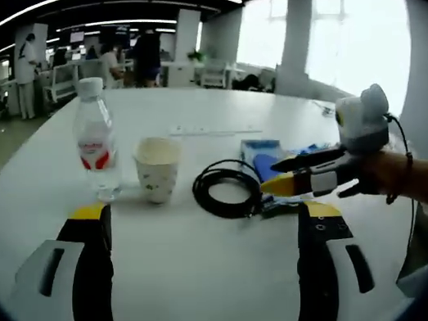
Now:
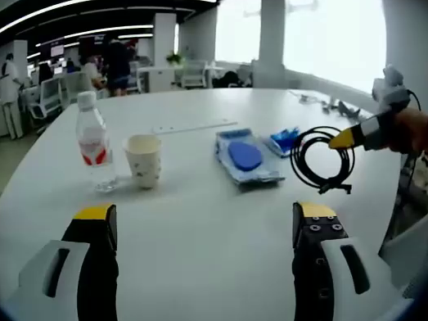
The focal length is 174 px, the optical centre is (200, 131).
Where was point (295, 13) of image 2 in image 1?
[322, 22]
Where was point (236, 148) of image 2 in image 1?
[262, 162]
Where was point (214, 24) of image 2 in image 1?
[238, 25]
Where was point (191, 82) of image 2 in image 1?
[211, 81]
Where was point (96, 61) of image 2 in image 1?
[115, 50]
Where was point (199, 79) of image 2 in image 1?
[219, 79]
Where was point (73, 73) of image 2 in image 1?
[90, 60]
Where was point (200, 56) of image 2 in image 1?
[222, 57]
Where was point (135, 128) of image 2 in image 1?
[149, 125]
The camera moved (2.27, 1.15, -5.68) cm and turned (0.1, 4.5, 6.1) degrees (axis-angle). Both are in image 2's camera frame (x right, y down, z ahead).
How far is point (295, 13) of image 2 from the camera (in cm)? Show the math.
Match in image 1: (322, 22)
Lens distortion: too large to triangulate
Depth ≈ 196.6 cm
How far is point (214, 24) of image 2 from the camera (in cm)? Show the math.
Match in image 1: (238, 25)
Lens distortion: too large to triangulate
Depth ≈ 414.3 cm
